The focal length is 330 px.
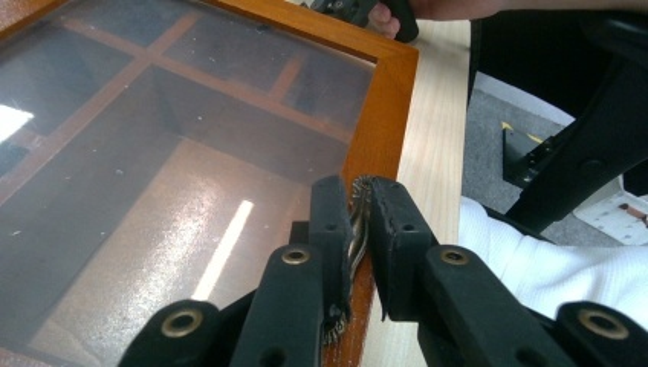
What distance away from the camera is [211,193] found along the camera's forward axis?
6.52 inches

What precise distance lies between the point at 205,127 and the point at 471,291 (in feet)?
0.53

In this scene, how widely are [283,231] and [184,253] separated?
0.04 metres

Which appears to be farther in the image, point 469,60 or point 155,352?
point 469,60

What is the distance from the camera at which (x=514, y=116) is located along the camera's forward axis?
1.60m

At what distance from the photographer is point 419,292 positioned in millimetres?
78

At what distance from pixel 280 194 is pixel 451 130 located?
185mm

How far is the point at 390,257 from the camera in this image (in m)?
0.08

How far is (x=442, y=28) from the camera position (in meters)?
0.38

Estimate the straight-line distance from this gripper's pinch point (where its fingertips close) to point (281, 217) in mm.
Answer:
61

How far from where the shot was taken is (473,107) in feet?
5.07

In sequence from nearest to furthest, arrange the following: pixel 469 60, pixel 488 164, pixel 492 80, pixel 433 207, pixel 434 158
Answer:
1. pixel 433 207
2. pixel 434 158
3. pixel 469 60
4. pixel 488 164
5. pixel 492 80

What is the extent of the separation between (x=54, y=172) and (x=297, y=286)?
0.493 feet

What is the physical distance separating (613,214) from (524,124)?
56.4 centimetres

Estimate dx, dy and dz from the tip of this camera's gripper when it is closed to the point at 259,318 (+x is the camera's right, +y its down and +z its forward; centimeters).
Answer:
(-2.1, 1.5, -5.7)

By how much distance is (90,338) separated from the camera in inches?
4.17

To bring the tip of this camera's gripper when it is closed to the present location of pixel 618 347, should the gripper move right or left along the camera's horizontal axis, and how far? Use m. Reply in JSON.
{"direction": "right", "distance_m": 0.037}

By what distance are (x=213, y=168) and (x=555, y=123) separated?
1.96 metres

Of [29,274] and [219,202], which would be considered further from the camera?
[219,202]

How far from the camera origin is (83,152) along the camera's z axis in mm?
163

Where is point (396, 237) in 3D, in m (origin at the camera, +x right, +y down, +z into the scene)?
(0.017, 0.013, 0.077)

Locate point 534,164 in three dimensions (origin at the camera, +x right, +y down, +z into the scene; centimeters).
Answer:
(86.9, -8.1, 136.5)

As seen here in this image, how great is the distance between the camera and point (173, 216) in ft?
0.50

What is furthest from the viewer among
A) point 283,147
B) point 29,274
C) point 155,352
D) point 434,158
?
point 434,158

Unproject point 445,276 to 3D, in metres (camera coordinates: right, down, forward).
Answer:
(0.024, 0.018, 0.066)

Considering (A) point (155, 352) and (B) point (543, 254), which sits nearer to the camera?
(A) point (155, 352)

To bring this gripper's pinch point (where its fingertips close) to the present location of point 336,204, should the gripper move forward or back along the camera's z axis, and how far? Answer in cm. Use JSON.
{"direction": "back", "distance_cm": 2.1}
